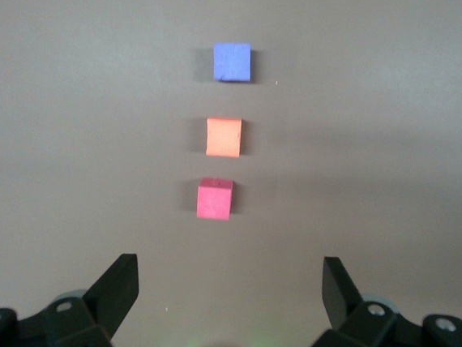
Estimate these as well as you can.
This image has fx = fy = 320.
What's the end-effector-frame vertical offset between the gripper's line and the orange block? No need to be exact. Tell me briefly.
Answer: Just 7 centimetres up.
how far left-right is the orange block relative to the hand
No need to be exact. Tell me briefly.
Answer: Something like 4 centimetres left.
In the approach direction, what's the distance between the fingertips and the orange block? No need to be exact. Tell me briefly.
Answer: The orange block: 39 centimetres.
